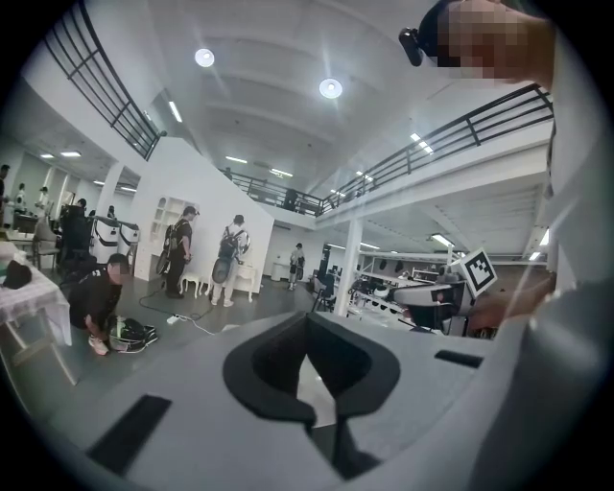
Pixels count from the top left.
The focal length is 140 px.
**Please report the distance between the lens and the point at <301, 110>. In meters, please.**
3.84 metres

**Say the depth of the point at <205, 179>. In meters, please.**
2.95 metres

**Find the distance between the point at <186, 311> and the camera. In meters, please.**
1.77 metres

